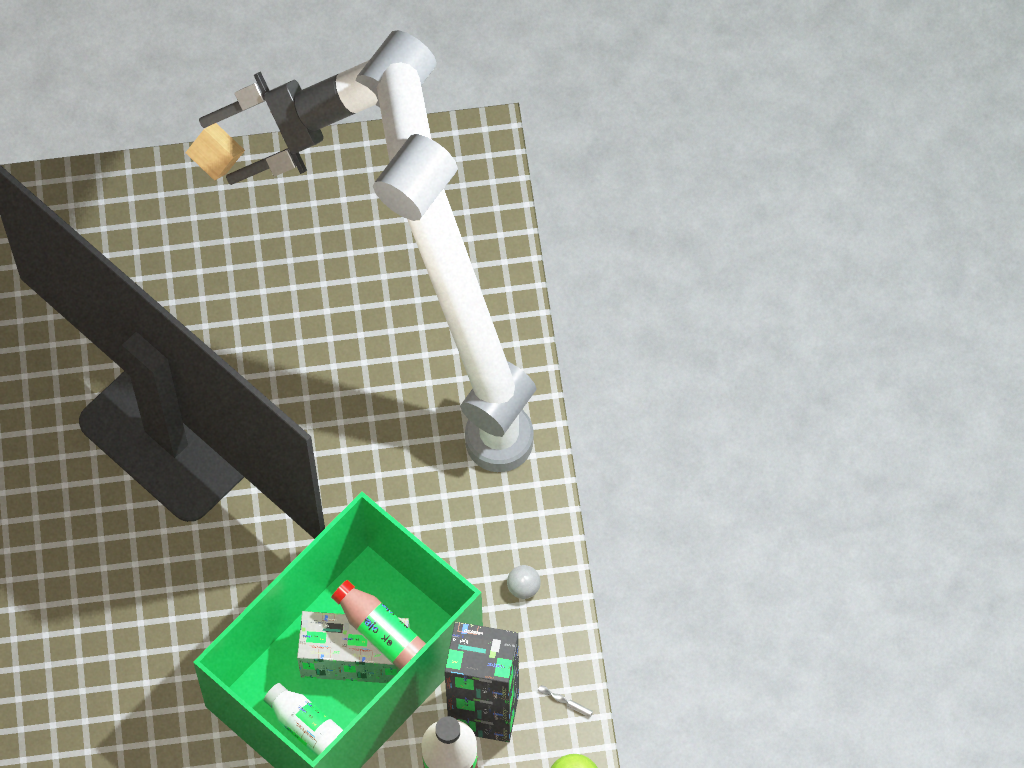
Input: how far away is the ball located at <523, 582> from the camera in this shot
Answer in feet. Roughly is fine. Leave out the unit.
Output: 14
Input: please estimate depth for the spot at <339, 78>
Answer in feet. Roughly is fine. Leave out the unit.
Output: 13
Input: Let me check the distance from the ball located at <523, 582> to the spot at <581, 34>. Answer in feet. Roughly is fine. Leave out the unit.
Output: 5
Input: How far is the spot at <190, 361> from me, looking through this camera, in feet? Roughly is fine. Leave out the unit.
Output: 13
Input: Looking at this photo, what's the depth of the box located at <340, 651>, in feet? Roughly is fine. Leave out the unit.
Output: 14
